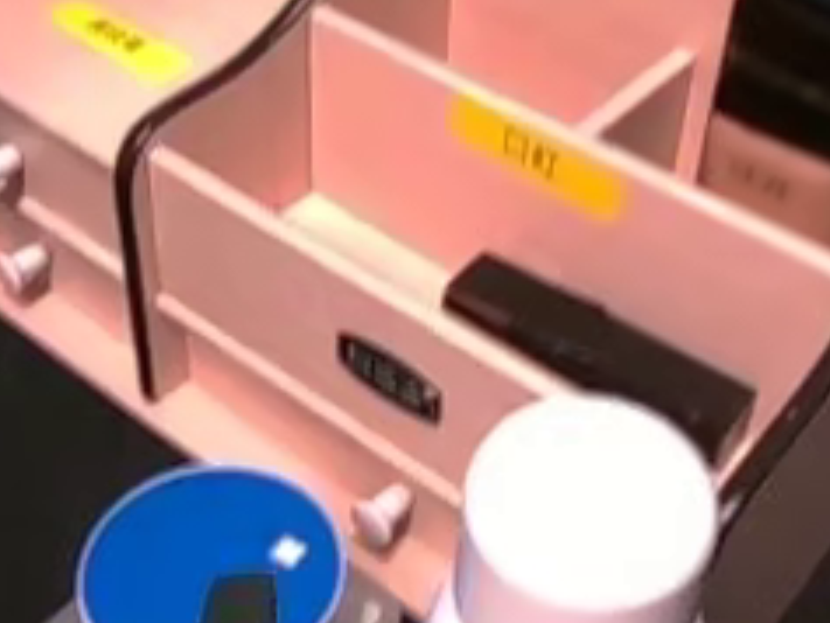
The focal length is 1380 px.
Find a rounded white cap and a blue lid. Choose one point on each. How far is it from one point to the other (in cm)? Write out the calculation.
Rounded white cap: pixel (590, 512), depth ≈ 18.4 cm
Blue lid: pixel (201, 526), depth ≈ 28.7 cm
Gap in the image plane ≈ 7.9 cm
Depth gap = 28.7 - 18.4 = 10.3 cm
Total distance = √(gap in the image plane² + depth gap²) = √(7.9² + 10.3²) = 13.0 cm
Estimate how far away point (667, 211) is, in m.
0.309
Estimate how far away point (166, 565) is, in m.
0.279
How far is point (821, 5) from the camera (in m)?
0.297
